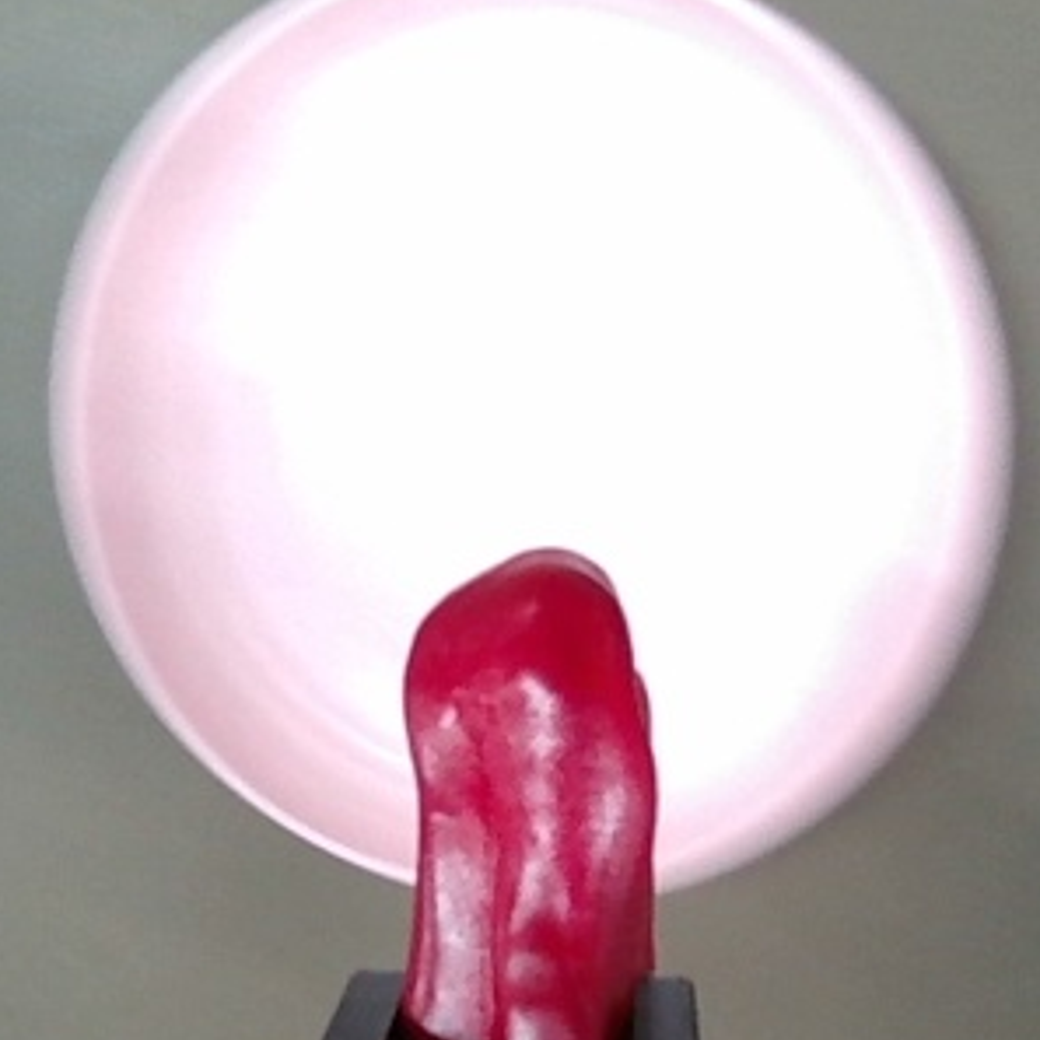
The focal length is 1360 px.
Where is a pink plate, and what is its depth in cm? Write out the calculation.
Position in the image: (509, 246)
Endpoints: (53, 398), (1005, 423)
Size in pixels = sqrt((1005 - 53)**2 + (423 - 398)**2) = 952 px
Physical size ~ 20.1 cm
Depth = focal length * physical size / size in pixels = 1360 * 20.1 / 952 = 28.7 cm
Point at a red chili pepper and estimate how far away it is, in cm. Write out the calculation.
Position in the image: (527, 702)
Endpoints: (408, 980), (631, 995)
Size in pixels = sqrt((631 - 408)**2 + (995 - 980)**2) = 224 px
Physical size ~ 2.3 cm
Depth = focal length * physical size / size in pixels = 1360 * 2.3 / 224 = 14.0 cm
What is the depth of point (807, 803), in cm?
28.6
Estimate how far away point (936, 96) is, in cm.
27.9
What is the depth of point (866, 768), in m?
0.30
